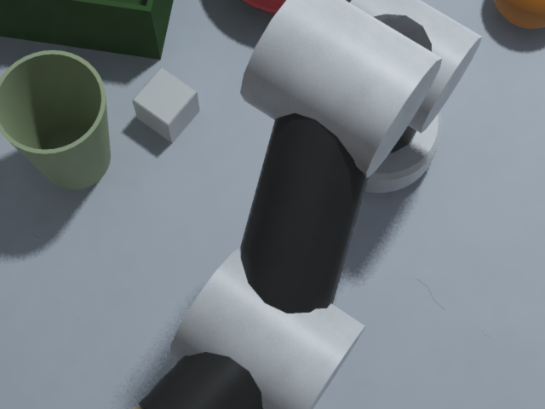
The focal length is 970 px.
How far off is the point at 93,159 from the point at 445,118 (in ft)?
0.905

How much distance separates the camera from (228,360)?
0.482 meters

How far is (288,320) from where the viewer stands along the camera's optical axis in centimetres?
48.2

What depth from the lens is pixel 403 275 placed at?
0.718 m

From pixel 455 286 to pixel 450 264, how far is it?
0.68 inches

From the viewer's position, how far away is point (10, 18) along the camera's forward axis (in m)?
0.746

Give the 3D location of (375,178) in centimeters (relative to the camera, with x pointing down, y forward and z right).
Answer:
(-1.9, 70.9, 7.5)

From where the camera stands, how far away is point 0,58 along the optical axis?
772mm

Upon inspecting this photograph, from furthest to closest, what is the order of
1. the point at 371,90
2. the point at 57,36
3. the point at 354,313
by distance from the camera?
the point at 57,36
the point at 354,313
the point at 371,90

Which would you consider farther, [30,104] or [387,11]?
[30,104]

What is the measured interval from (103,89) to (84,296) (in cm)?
15.8

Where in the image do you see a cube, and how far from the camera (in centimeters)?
[166,105], 72.2 centimeters

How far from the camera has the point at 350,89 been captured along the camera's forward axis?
464 mm

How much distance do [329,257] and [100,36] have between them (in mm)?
347

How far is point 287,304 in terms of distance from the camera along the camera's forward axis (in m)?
0.484

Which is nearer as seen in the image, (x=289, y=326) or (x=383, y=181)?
(x=289, y=326)

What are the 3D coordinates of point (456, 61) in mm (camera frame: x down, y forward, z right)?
(-86, 583, 111)

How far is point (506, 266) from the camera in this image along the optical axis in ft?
2.367
